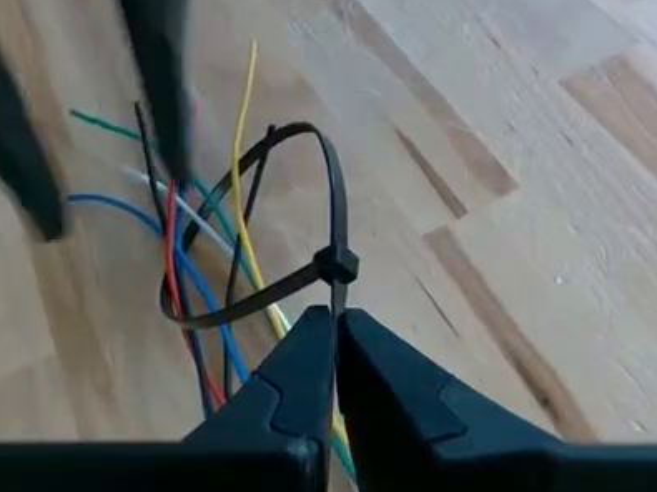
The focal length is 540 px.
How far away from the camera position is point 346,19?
252mm

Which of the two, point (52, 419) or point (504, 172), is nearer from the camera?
point (52, 419)

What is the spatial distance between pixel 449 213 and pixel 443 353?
0.174 ft

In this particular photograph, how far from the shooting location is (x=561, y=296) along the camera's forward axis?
186mm

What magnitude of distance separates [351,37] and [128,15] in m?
0.142

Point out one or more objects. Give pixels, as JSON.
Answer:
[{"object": "zip tie", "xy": [286, 218]}]

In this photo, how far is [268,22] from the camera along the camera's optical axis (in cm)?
25.4

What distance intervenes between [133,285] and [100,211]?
3.7 cm

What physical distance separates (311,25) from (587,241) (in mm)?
152

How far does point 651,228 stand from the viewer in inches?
7.73

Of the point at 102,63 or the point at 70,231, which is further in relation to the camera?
the point at 102,63

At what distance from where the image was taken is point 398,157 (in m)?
0.215

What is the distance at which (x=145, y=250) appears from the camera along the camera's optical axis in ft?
0.656

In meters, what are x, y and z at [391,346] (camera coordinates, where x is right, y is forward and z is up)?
(0.010, 0.086, -0.016)

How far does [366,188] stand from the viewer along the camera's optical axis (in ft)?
0.684

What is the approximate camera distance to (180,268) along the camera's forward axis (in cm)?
19.5

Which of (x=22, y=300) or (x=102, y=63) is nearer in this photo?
(x=22, y=300)

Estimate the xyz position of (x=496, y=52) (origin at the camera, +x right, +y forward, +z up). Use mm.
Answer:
(72, 238, 84)
